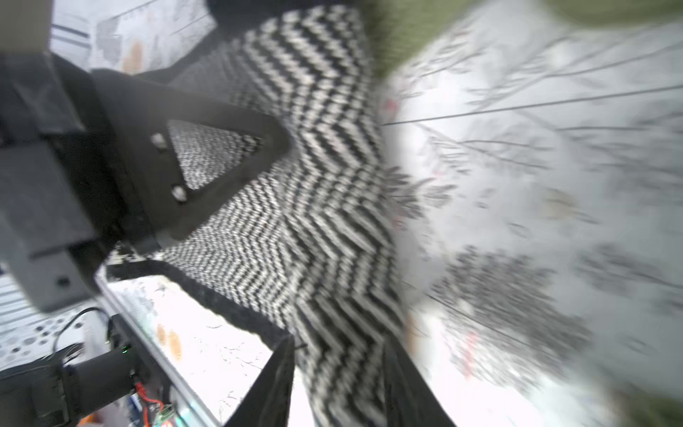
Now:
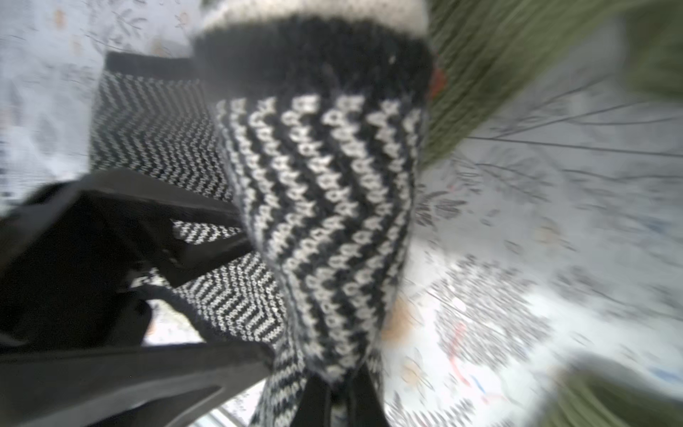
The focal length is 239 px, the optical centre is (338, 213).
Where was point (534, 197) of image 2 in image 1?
[531, 167]
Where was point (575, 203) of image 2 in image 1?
[583, 165]
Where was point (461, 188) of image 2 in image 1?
[448, 171]
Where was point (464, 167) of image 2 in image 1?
[448, 149]
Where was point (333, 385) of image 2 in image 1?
moved
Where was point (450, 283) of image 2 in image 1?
[451, 281]
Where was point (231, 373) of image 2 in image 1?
moved
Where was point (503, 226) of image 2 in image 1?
[501, 206]
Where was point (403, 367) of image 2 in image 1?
hidden
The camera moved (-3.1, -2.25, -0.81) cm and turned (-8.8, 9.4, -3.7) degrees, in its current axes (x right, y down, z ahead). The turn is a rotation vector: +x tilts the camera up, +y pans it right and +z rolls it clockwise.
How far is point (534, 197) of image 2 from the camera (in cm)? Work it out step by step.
Match in image 1: (531, 167)
Lens distortion: small
Corrected for the turn = (531, 167) rotated by (8.8, -9.4, 3.7) degrees = (482, 145)
Parallax in x = 482 - 534 = -52 px
Pixels from centre = 482 - 338 = 144 px
Depth = (focal length * move right - pixels from centre * move ahead) / parallax = (239 * (-3.1) - 144 * (-0.81)) / (-52) = (-740.9 - (-116.64)) / (-52) = -624.26 / (-52) = 12.0 cm
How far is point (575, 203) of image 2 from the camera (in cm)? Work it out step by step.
Match in image 1: (583, 165)
Lens distortion: small
Corrected for the turn = (583, 165) rotated by (8.8, -9.4, 3.7) degrees = (523, 148)
Parallax in y = 148 - 203 = -55 px
Pixels from centre = 148 - 213 = -65 px
Depth = (focal length * move down - pixels from centre * move ahead) / parallax = (239 * (-2.25) - (-65) * (-0.81)) / (-55) = (-537.75 - 52.65) / (-55) = -590.4 / (-55) = 10.7 cm
